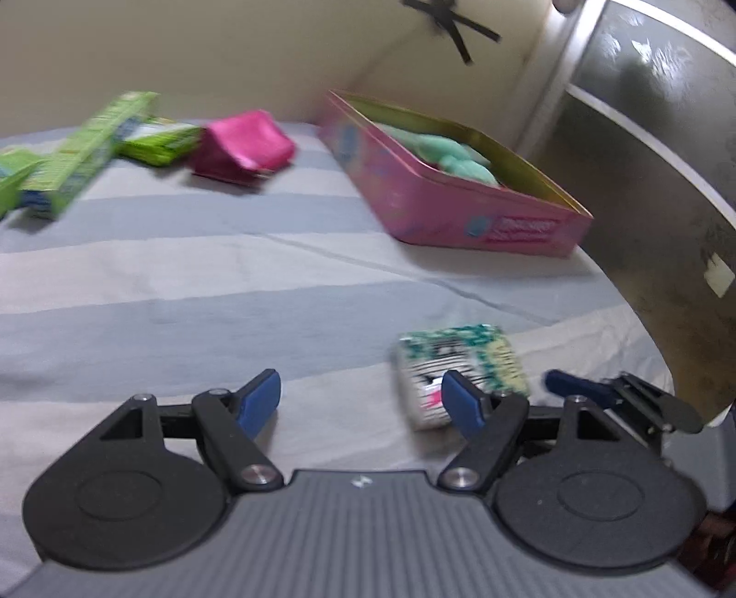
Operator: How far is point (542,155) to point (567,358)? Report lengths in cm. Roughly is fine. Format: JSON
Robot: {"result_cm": 54}
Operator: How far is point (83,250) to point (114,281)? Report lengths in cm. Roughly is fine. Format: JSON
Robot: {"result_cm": 5}
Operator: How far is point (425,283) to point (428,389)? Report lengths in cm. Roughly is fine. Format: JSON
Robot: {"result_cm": 11}
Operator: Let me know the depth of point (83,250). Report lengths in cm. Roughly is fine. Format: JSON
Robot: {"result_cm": 17}
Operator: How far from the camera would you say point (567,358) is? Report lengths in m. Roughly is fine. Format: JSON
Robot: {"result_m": 0.26}
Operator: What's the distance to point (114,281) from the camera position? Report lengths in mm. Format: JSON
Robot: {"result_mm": 168}
